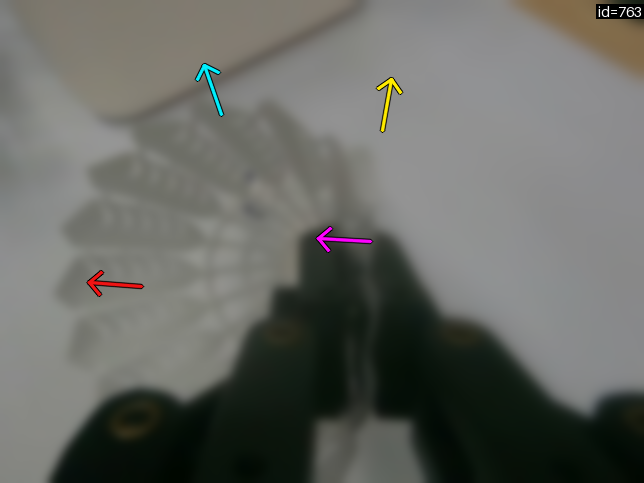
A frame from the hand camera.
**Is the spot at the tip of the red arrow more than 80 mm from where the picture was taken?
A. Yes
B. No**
A

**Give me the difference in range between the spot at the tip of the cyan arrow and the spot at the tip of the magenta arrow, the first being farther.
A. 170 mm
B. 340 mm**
A

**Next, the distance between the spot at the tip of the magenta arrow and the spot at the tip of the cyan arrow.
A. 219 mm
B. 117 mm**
A

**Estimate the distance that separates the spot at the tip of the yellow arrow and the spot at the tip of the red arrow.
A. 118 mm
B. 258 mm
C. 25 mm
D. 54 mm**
B

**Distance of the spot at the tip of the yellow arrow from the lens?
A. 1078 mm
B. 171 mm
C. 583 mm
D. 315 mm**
D

